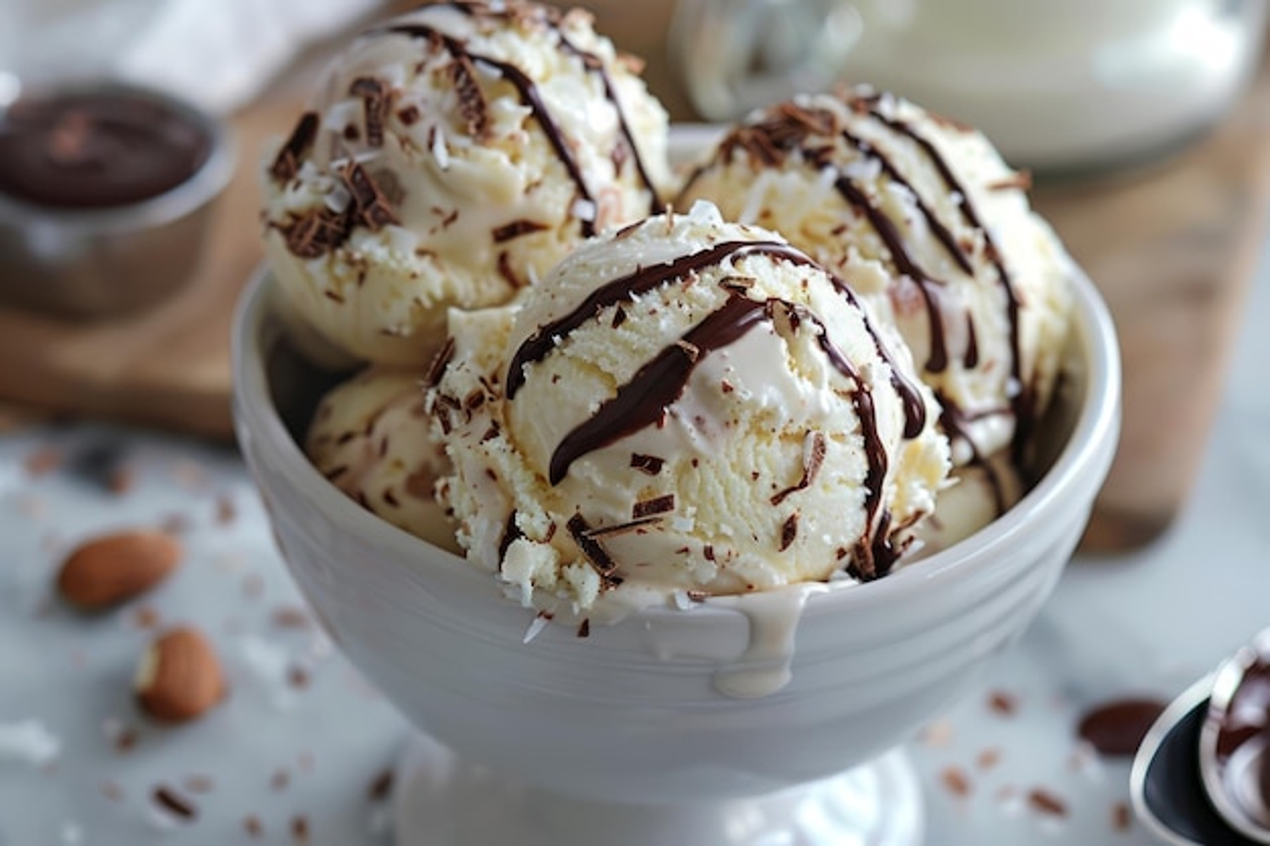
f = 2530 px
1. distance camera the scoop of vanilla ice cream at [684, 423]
28.0 centimeters
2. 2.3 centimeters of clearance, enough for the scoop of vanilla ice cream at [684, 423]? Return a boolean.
False
